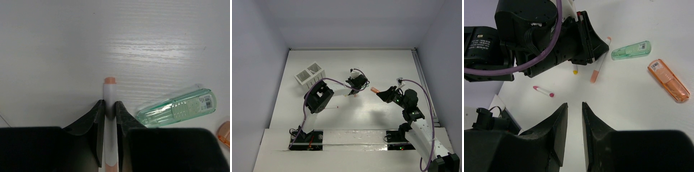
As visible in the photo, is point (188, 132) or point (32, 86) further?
point (32, 86)

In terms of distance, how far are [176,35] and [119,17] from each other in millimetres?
65

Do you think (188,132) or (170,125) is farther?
(170,125)

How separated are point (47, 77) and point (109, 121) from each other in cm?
7.8

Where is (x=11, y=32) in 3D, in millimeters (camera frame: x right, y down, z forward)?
(-107, -57, 142)

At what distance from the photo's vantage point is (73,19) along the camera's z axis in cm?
14.5

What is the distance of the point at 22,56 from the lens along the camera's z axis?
0.472 ft

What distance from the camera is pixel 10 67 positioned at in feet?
0.472

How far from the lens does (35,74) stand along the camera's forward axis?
0.145 meters

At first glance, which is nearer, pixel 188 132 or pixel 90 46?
pixel 188 132

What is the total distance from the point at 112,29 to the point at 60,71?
2.74 inches

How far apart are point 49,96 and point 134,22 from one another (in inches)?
4.67

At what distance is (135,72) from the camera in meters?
0.150

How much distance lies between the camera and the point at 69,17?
0.474ft

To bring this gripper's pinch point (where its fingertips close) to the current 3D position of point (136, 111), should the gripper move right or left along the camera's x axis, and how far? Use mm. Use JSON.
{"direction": "right", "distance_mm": 28}

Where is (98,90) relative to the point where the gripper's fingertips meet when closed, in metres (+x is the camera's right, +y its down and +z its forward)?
(-0.013, -0.014, -0.001)

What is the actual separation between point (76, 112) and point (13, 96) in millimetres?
68

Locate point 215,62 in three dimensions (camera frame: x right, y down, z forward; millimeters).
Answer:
(109, -28, 153)

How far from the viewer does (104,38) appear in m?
0.147

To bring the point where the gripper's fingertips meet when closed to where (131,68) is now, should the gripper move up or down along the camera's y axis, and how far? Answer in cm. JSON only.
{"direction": "up", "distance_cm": 3.7}

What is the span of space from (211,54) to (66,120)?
17.3 cm

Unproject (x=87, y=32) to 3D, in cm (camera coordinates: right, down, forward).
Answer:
(-2.9, -5.8, 14.6)

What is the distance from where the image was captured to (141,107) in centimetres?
15.1

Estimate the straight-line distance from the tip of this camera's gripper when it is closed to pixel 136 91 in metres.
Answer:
0.031

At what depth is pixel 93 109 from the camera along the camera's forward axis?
0.376 feet
